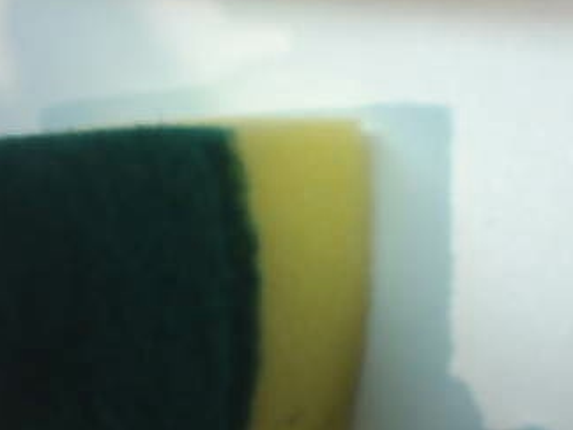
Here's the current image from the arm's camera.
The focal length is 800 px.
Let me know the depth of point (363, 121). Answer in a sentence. Point (363, 121) sits about 115 mm away.
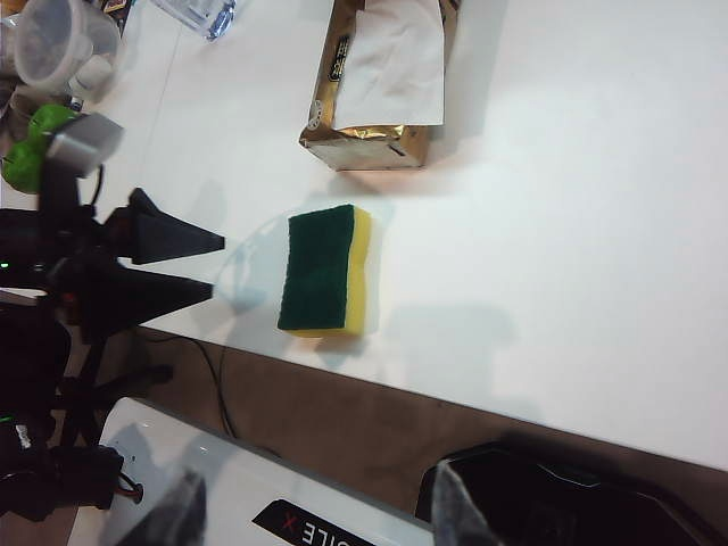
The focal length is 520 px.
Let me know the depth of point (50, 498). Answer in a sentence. Point (50, 498) sits about 485 mm away.
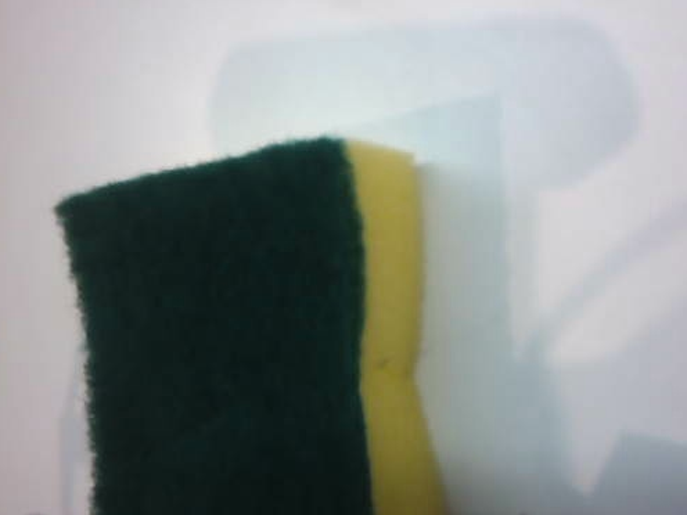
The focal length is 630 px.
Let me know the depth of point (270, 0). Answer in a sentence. Point (270, 0) sits about 149 mm away.
